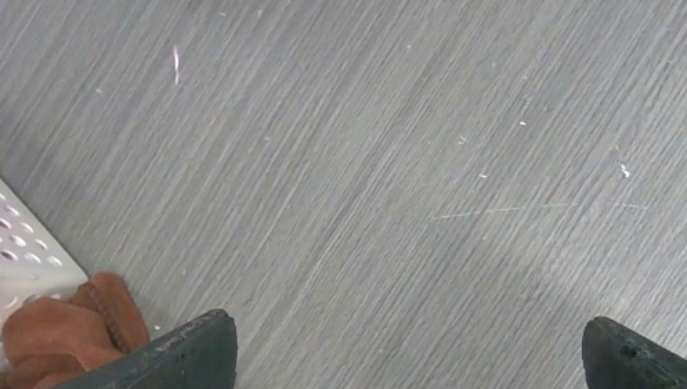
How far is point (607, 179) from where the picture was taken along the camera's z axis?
29.1 cm

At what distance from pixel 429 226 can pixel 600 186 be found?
9.1 cm

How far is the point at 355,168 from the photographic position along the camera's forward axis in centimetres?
33.8

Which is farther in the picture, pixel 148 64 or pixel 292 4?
pixel 148 64

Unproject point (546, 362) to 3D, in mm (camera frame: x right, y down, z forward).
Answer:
(103, 84, 286)

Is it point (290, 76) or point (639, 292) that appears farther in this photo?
point (290, 76)

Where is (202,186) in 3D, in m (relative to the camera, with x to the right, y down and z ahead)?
(-0.082, -0.004, 0.368)

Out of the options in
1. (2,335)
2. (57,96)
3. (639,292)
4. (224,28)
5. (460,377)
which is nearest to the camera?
(639,292)

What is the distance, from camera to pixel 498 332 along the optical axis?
296 millimetres

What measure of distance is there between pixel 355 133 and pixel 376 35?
0.057 metres

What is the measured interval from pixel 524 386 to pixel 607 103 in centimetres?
15.1

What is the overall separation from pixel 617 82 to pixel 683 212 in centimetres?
7.5

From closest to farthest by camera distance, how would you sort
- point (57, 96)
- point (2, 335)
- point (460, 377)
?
point (460, 377), point (2, 335), point (57, 96)

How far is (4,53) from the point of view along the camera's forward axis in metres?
0.435

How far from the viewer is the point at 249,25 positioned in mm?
376

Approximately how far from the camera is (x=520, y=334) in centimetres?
29.3

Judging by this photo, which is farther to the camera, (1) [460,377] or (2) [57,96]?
(2) [57,96]

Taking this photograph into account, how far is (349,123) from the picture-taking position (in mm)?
344

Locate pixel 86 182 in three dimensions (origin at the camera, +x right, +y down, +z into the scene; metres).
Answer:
(-0.158, -0.006, 0.396)

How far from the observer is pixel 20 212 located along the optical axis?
0.389 meters

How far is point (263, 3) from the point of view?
1.234 feet

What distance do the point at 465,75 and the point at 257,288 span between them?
166 millimetres

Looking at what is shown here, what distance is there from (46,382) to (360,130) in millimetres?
217
